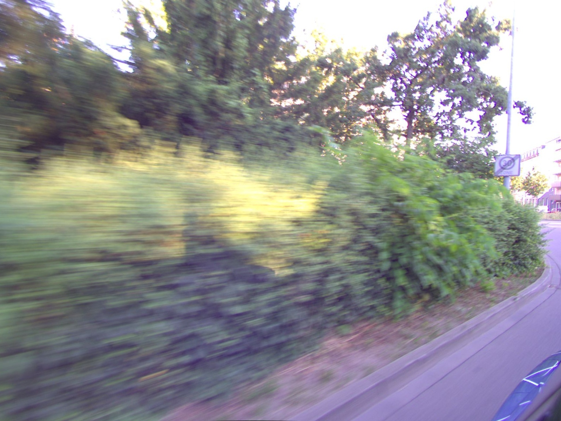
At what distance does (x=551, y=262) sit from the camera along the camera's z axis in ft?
31.0

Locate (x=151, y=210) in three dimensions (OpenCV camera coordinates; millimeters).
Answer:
(-804, 1, 2124)

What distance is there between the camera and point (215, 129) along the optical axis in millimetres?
5978

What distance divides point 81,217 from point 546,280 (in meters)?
8.32

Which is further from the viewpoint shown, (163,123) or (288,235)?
(163,123)

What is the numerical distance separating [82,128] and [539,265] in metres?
10.2

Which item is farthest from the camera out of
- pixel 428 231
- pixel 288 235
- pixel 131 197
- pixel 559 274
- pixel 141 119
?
pixel 559 274

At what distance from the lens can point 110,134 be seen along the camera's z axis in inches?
210

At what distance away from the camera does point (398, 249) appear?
432cm

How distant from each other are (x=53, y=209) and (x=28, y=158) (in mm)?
4528

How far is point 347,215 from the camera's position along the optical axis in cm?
377

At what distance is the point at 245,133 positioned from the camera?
6.39 metres

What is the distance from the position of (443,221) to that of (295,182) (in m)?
3.06

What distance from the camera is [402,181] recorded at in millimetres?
4927

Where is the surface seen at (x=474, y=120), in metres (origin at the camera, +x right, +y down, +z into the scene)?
(7.98, -3.56, 14.96)

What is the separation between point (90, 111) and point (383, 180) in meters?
4.44

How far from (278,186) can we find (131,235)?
5.40ft

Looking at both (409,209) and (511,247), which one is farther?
(511,247)

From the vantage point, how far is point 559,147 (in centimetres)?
8335

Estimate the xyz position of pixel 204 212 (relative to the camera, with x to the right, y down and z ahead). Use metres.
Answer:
(-0.53, 0.01, 2.42)

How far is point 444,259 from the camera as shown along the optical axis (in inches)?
199

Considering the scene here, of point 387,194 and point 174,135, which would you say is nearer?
point 387,194

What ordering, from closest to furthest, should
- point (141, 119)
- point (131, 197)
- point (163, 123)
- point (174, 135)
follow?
point (131, 197) → point (163, 123) → point (141, 119) → point (174, 135)
